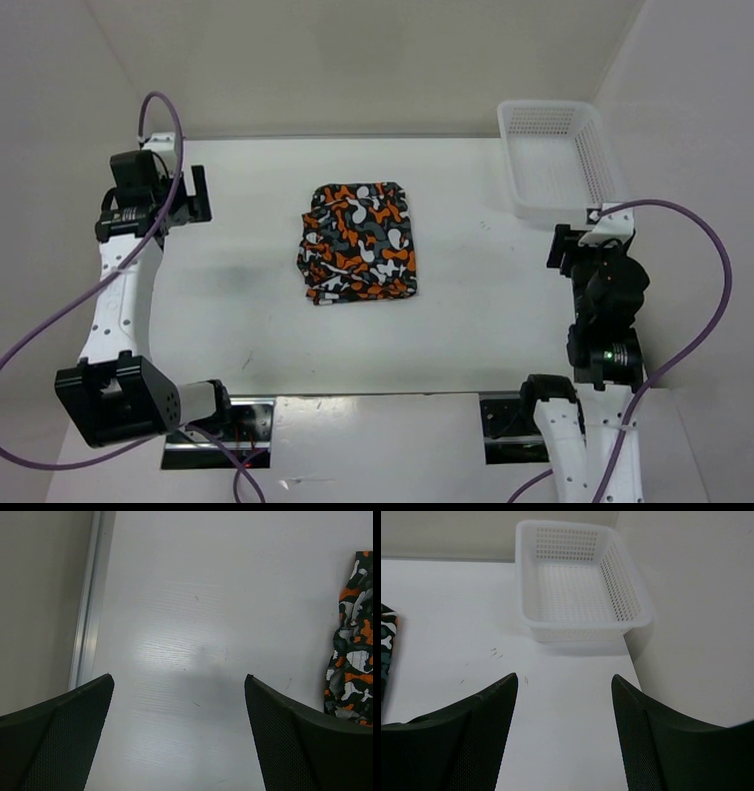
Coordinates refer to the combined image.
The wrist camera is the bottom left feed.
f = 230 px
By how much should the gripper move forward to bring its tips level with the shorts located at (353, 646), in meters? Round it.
0.13
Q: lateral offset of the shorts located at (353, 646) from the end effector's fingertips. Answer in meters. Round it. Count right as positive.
0.24
